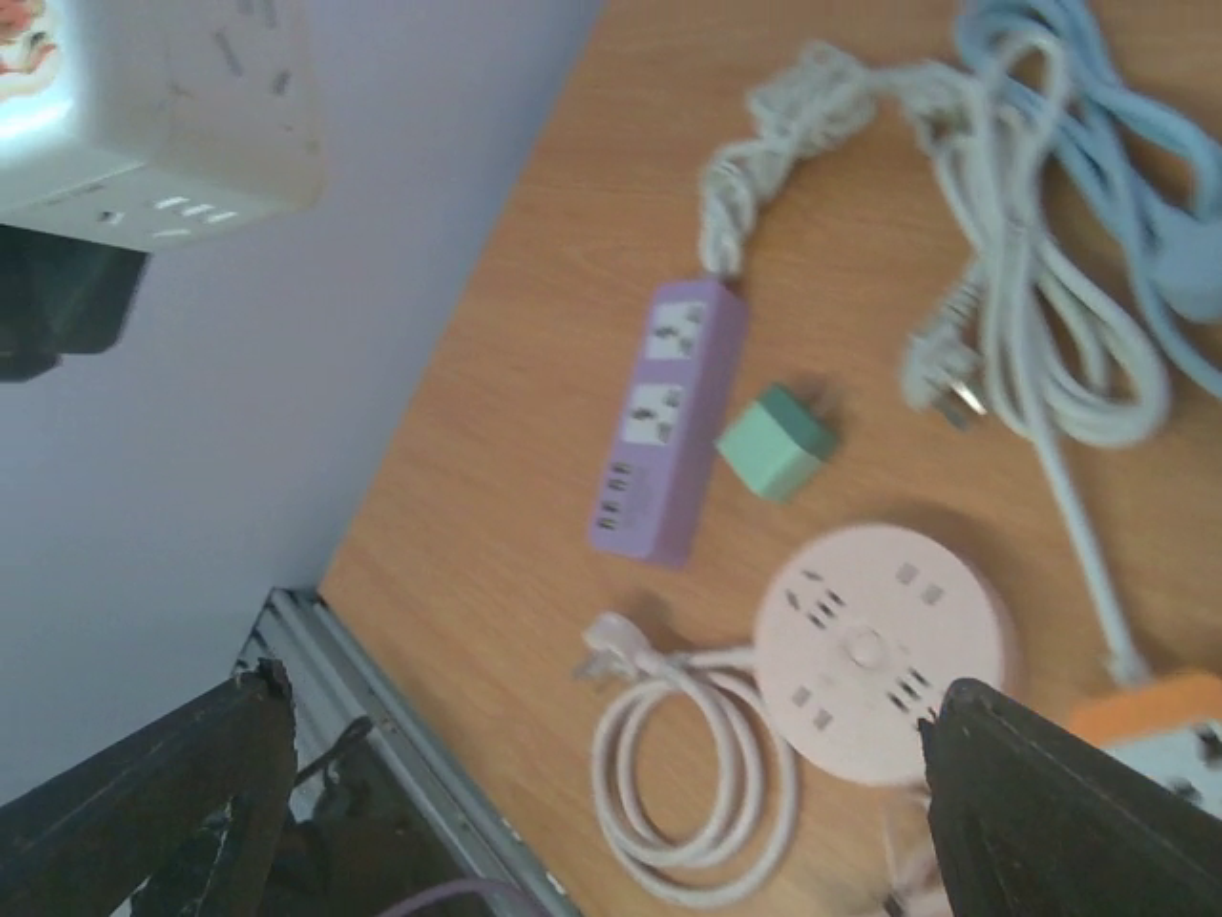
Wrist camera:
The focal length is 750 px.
[INFO] the green adapter @ (778,444) width (cm): 4.7
[INFO] deeper of the round pink socket hub @ (875,650) and the purple power strip @ (665,421): purple power strip
[INFO] nearest to cam (the green adapter @ (778,444)|the plug @ (949,373)): plug
